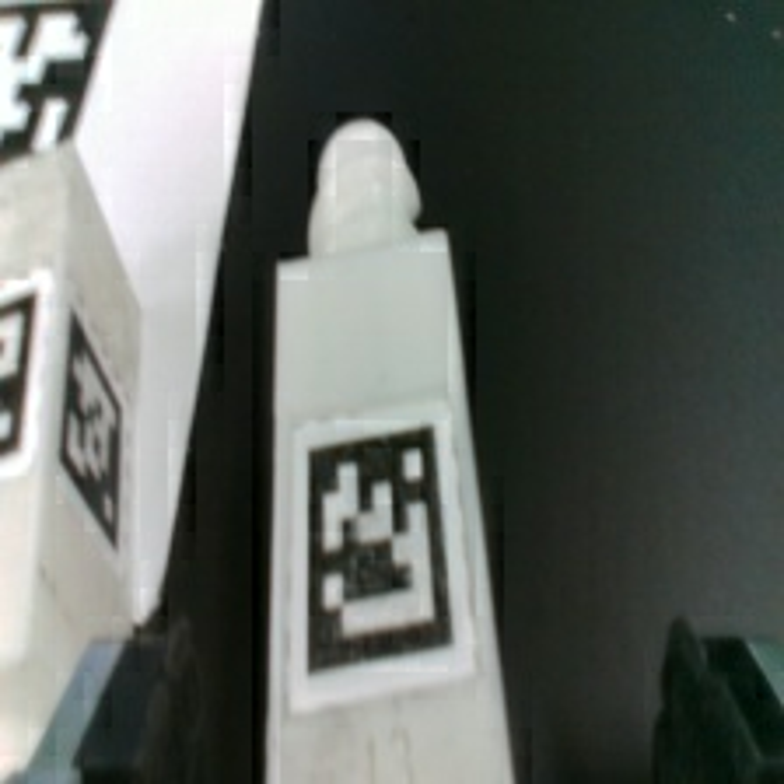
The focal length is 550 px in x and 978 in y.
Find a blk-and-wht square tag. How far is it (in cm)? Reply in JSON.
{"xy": [379, 544], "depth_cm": 7.8}
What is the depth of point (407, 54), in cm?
16.1
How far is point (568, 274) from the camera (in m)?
0.130
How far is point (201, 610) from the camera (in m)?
0.108
